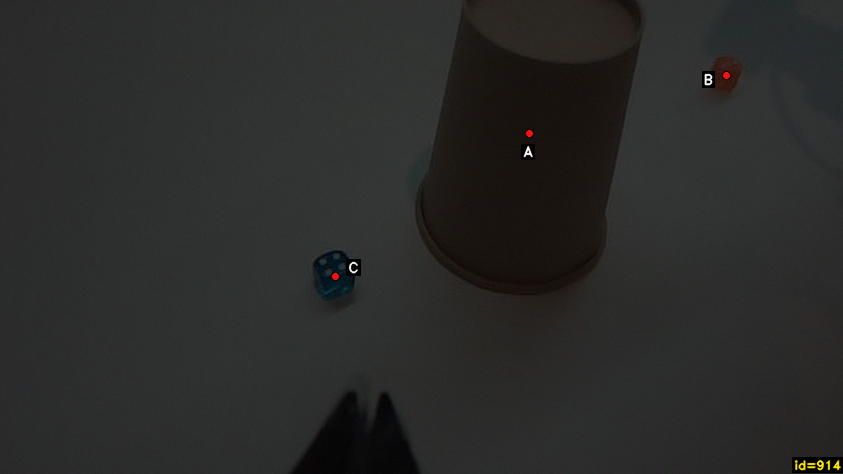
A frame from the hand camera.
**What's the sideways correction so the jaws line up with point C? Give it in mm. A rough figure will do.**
left by 23

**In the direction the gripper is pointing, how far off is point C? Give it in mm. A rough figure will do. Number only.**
110

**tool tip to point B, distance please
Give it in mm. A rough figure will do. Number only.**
274

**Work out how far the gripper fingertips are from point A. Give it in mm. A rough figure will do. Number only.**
115

